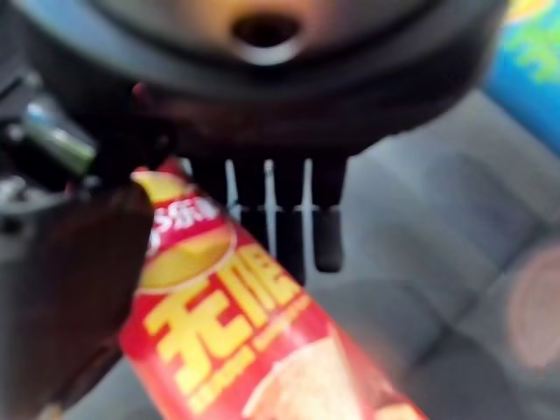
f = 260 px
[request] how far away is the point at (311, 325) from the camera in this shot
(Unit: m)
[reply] 0.077 metres
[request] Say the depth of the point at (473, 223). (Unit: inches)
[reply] 9.0 inches
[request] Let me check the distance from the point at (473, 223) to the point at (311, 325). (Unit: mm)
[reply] 222 millimetres
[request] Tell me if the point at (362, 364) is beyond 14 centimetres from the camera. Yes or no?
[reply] no
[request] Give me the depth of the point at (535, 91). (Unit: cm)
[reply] 12.3 centimetres
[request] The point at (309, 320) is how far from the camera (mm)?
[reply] 77 millimetres
